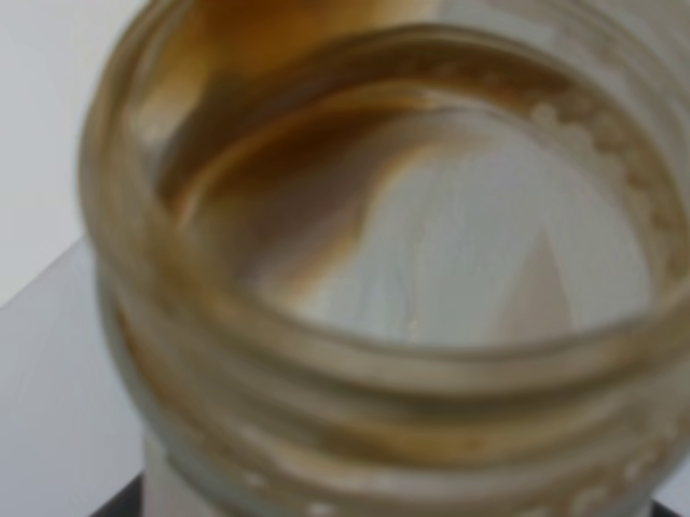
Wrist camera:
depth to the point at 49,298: 0.351 meters
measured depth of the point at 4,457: 0.370 meters
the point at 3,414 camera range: 0.370 meters
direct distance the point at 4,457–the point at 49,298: 0.098 meters
